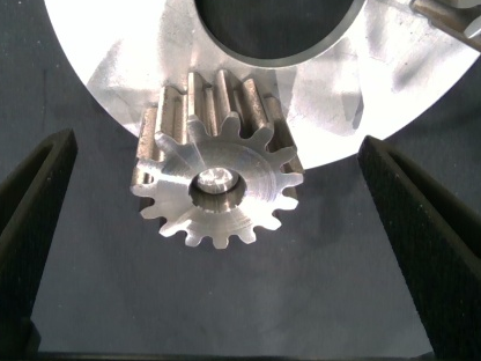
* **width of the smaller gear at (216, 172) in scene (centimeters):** 4.7
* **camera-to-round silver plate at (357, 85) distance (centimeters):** 12.7
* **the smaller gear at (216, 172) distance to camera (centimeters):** 11.3
